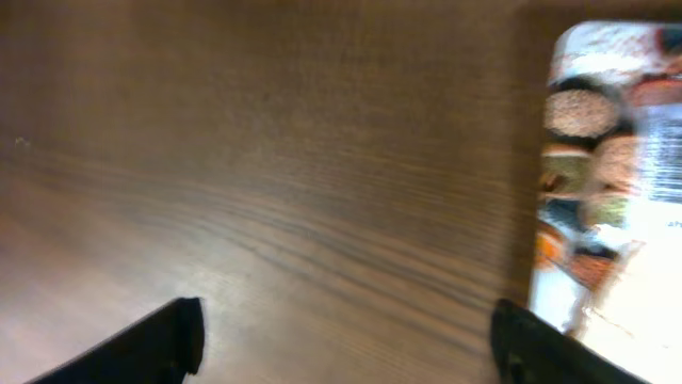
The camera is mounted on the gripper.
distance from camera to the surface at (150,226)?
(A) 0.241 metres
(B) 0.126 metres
(A) 0.241 metres
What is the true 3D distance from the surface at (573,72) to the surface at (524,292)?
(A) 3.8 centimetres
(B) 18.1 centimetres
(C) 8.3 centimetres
(C) 8.3 centimetres
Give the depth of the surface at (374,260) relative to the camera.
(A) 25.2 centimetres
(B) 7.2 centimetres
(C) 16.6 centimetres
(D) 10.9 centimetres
(C) 16.6 centimetres
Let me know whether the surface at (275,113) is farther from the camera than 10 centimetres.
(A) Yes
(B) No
(A) Yes
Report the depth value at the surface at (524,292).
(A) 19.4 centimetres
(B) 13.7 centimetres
(B) 13.7 centimetres
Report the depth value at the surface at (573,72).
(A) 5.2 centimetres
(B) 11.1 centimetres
(B) 11.1 centimetres
